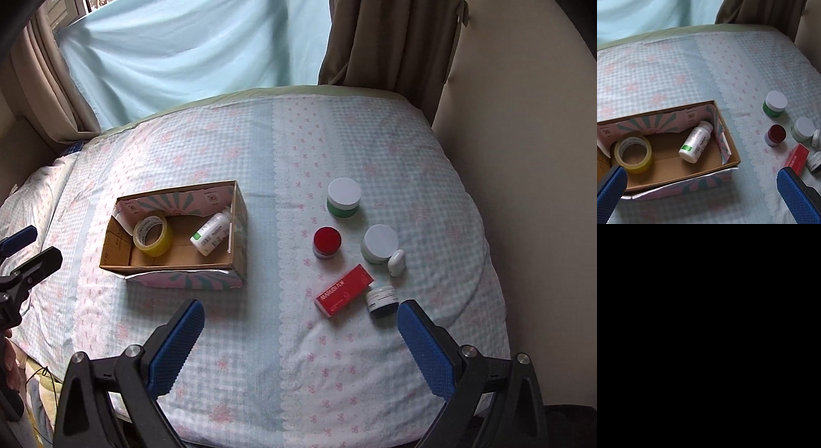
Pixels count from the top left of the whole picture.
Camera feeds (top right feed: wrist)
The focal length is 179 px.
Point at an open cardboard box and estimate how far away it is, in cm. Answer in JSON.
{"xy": [733, 155], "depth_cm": 36.9}
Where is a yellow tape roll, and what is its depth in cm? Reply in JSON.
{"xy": [633, 154], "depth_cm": 44.1}
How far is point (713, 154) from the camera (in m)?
0.46
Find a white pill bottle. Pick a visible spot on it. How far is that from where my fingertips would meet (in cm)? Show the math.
Where the fingertips would meet: at (703, 163), depth ≈ 13.1 cm
White pill bottle: at (695, 142), depth ≈ 42.3 cm
Forward = object depth − fingertip depth = 42.3 − 13.1 = 29.2 cm
Right of the fingertips ≈ -1.8 cm
Down from the fingertips ≈ 2.6 cm
Total distance = √(forward² + right² + down²) = √(29.2² + (-1.8)² + 2.6²) = 29.4 cm
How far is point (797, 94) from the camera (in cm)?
59.0
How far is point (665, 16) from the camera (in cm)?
90.9
